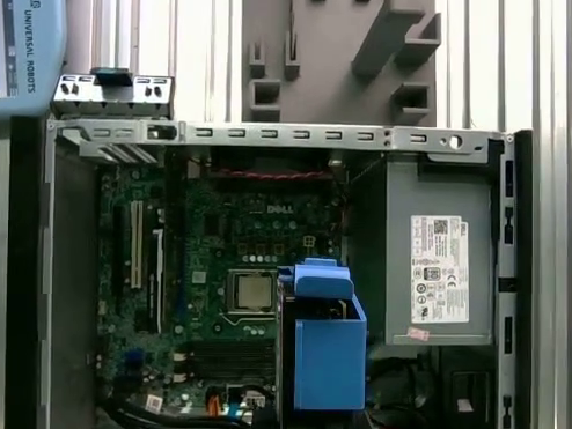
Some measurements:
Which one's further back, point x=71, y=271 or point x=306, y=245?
Point x=306, y=245

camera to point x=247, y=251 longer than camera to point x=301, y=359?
Yes

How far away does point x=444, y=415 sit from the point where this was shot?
0.451 m

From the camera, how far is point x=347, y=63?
0.493 m

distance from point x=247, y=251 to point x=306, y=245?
0.059 m

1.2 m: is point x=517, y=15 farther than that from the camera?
No

